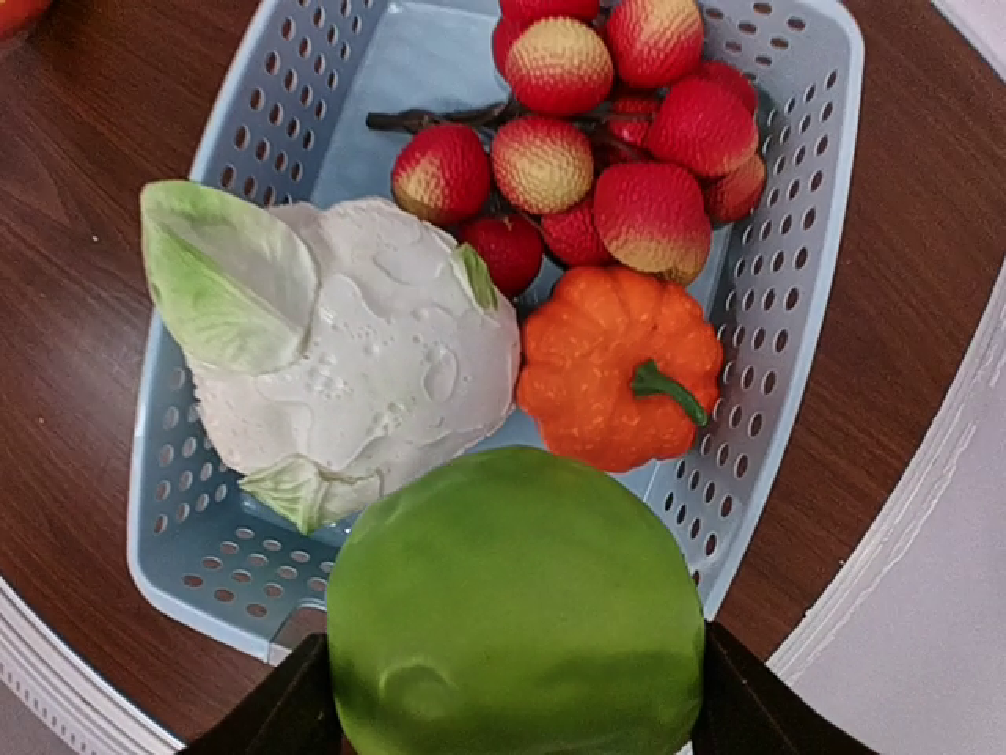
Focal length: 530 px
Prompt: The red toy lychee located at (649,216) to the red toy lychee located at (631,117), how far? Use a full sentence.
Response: The real-world distance between the red toy lychee located at (649,216) and the red toy lychee located at (631,117) is approximately 5.2 cm.

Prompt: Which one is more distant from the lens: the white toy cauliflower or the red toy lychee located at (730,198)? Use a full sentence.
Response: Looking at the white toy cauliflower and the red toy lychee located at (730,198), the one further back is the red toy lychee.

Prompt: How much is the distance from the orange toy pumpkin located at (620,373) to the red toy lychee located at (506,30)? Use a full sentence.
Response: As the crow flies, the orange toy pumpkin located at (620,373) to the red toy lychee located at (506,30) is 14.4 cm.

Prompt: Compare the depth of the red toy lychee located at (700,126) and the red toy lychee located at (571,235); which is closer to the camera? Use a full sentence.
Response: Of the red toy lychee located at (700,126) and the red toy lychee located at (571,235), the one in front from the camera's view is the red toy lychee located at (700,126).

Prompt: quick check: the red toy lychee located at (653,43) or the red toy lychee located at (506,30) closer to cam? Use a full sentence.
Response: Comparing how far the red toy lychee located at (653,43) and the red toy lychee located at (506,30) are from the camera, the nearer is the red toy lychee located at (653,43).

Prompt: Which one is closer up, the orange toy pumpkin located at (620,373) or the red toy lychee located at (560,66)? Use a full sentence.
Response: Checking the orange toy pumpkin located at (620,373) against the red toy lychee located at (560,66), the one with less depth is the red toy lychee.

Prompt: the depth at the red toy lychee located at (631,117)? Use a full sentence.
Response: The camera is separated from the red toy lychee located at (631,117) by 18.3 cm.

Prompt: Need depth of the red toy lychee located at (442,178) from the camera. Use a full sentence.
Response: The camera sees the red toy lychee located at (442,178) at a depth of 17.1 cm.

